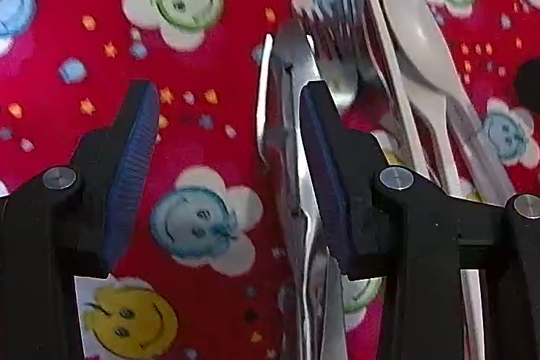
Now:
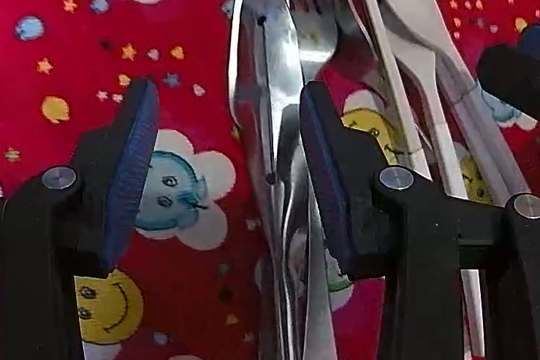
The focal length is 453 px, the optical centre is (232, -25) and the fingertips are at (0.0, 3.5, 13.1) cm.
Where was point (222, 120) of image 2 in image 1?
[251, 159]
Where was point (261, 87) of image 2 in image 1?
[287, 129]
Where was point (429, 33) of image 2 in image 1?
[441, 79]
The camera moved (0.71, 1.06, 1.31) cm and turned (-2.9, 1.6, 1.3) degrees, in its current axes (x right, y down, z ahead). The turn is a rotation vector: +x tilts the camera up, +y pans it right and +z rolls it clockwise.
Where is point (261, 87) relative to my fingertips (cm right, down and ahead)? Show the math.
In image 1: (287, 129)
Lens distortion: too large to triangulate
Depth ≈ 14.2 cm
Right of the camera = (x - centre x) · depth / focal length = (261 - 232) · 14.2 / 453 = 0.9 cm
Down from the camera = (y - centre y) · depth / focal length = (87 - (-25)) · 14.2 / 453 = 3.5 cm
Offset = (right, down, depth) - fingertips = (0.9, 3.5, 14.2) - (0.0, 3.5, 13.1) = (0.9, 0.0, 1.1) cm
Between the fingers? maybe
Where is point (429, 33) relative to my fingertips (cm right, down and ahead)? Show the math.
In image 1: (441, 79)
Lens distortion: too large to triangulate
Depth ≈ 16.5 cm
Right of the camera ≈ 7.7 cm
Down from the camera ≈ 2.3 cm
Offset = (right, down, depth) - fingertips = (7.7, 2.3, 16.5) - (0.0, 3.5, 13.1) = (7.7, -1.2, 3.4) cm
Between the fingers? no
